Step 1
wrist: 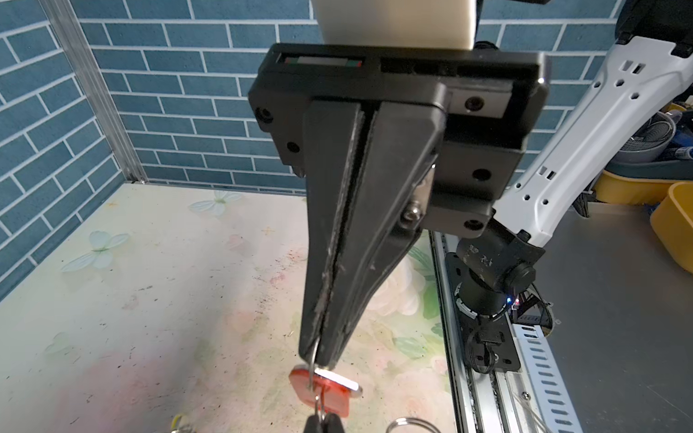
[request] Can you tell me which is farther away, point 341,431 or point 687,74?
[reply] point 687,74
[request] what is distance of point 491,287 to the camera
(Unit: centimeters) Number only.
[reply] 39.3
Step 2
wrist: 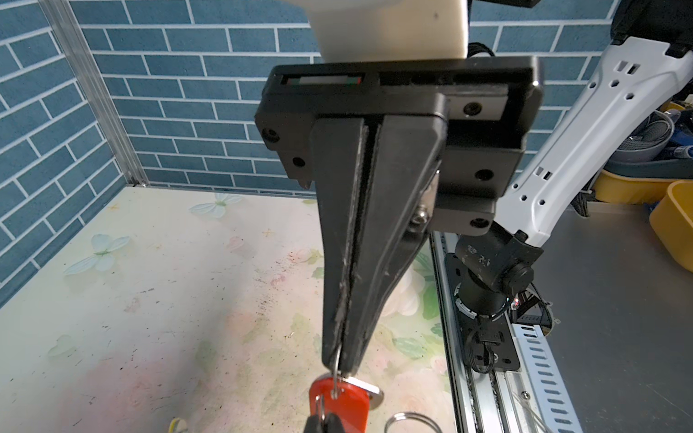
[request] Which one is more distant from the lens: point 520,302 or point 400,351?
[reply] point 520,302
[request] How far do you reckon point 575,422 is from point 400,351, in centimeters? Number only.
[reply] 21.2
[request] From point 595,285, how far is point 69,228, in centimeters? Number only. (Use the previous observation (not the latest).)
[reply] 99.8
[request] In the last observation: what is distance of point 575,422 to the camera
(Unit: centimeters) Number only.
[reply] 36.9
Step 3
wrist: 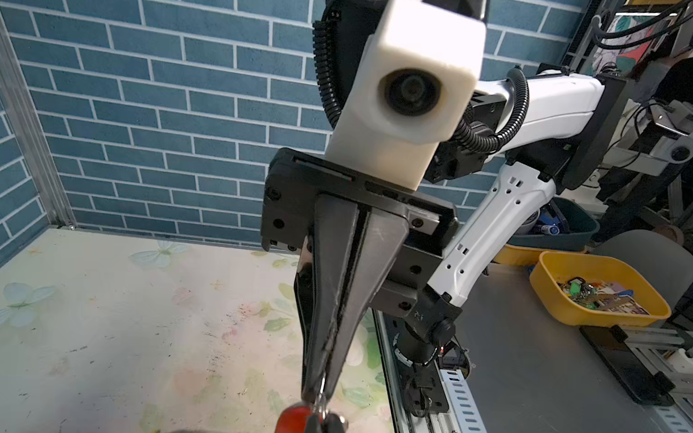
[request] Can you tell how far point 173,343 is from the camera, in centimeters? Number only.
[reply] 46.5
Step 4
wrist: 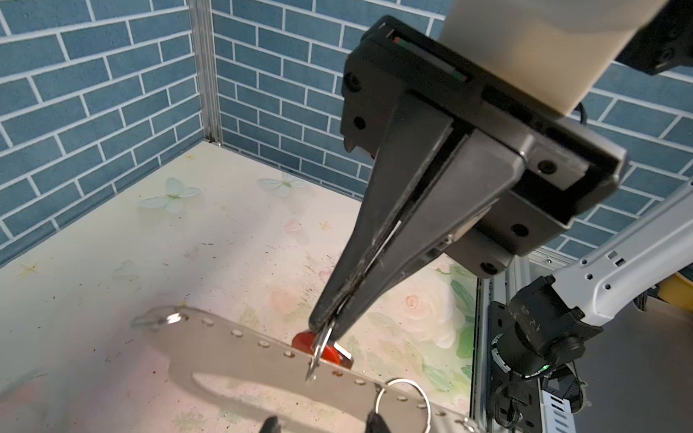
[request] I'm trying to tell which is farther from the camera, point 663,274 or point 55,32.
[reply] point 55,32
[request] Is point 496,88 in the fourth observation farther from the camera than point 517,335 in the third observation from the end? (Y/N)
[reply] N
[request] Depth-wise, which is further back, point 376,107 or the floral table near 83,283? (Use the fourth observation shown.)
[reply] floral table near 83,283
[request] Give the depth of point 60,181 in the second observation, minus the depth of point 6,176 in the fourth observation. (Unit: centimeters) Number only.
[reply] 15.9
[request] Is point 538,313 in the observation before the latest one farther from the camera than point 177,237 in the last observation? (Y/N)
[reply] Y
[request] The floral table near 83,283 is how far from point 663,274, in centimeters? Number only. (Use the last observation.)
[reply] 73.5
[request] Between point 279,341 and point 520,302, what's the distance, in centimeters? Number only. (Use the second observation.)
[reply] 38.1
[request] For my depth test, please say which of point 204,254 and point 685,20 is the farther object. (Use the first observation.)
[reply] point 204,254
